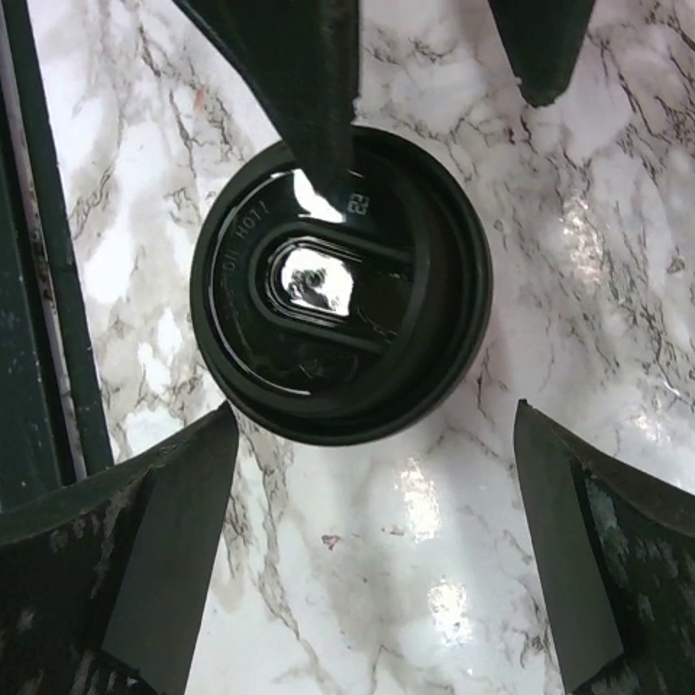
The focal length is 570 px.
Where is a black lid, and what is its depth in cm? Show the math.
Pixel: (342, 310)
Opposite edges: (192, 319), (488, 257)
Span in pixels = sqrt((488 - 192)**2 + (319 - 257)**2) = 302 px
Real span ~ 8.2 cm
Depth = focal length * real span / span in pixels = 570 * 8.2 / 302 = 15.5 cm
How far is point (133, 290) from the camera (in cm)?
28.7
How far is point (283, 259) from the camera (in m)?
0.150
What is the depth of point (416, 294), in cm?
13.6
